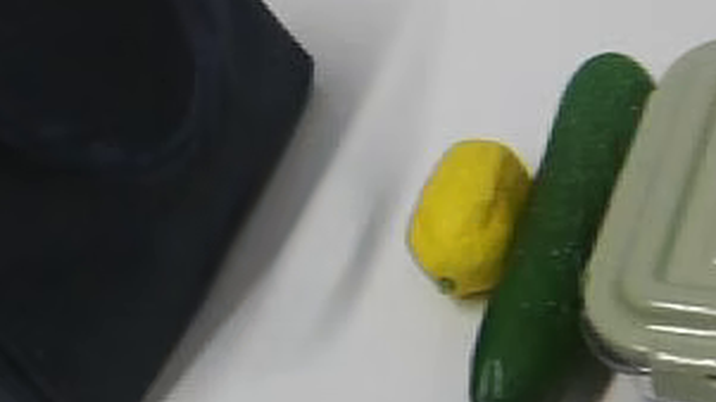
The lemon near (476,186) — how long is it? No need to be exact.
60 mm
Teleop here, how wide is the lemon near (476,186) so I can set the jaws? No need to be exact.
37 mm
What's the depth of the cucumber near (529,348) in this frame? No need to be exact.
395 mm
